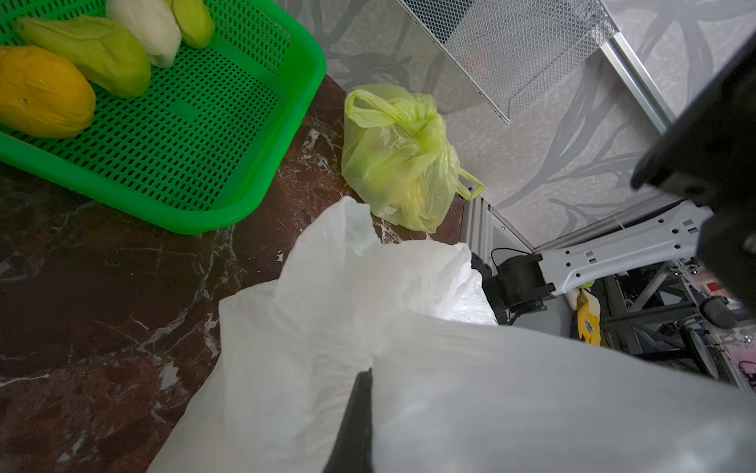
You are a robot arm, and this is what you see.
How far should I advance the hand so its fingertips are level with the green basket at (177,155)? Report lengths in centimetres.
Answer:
That'd be 26.9 cm.
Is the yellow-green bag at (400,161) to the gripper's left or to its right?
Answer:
I'd say right.
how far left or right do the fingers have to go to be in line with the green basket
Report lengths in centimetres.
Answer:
About 24.4 cm to the left, I think.
